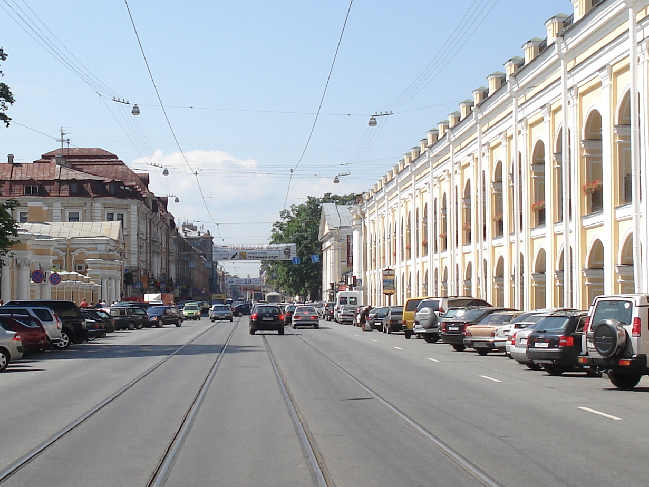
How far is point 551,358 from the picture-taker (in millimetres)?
28268

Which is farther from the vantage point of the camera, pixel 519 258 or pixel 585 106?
pixel 519 258

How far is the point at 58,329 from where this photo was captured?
42.3 metres

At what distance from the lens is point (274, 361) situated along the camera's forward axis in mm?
33700

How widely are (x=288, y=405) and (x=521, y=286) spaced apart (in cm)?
3152

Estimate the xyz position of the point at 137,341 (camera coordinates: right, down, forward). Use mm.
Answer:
(-8370, 4374, 51720)

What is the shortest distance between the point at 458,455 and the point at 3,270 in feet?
158

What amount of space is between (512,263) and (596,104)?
12.8 meters

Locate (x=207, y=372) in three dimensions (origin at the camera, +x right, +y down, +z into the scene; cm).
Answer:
(-287, 319, 2854)

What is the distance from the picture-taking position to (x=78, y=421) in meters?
17.0

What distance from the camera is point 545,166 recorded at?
152 ft

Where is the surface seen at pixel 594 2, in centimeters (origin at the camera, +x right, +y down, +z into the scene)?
(906, -809, 3990)

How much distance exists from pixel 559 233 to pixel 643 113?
10.7 metres

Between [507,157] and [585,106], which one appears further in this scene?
[507,157]

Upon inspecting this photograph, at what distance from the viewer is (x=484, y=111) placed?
54.7 meters

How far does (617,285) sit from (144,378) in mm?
17265

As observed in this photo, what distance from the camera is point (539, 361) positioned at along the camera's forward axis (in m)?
28.5

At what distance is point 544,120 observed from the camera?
1805 inches

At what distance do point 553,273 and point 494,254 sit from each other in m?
10.2

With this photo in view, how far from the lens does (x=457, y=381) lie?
25.6 m
